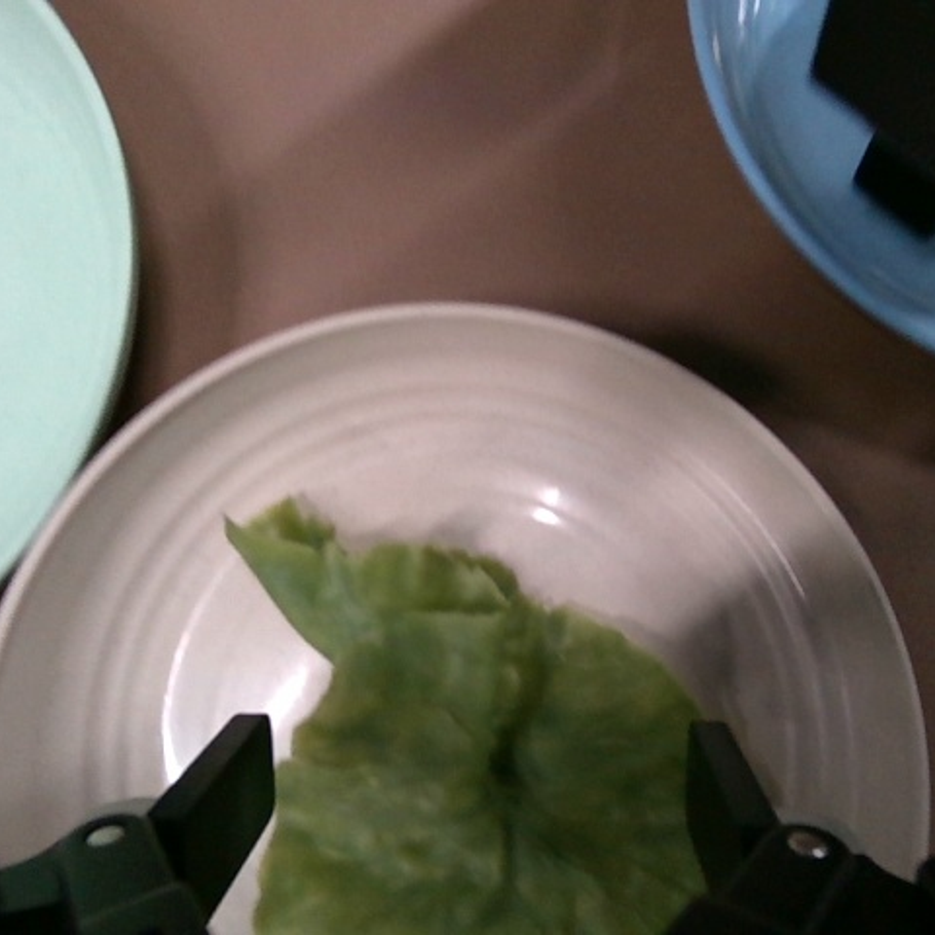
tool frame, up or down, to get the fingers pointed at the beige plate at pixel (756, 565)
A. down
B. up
B.
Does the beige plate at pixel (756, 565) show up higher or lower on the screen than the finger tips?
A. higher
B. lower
A.
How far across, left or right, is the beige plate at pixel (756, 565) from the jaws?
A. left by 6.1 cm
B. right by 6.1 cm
B.
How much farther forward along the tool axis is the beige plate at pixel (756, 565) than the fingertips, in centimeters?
0.6 cm
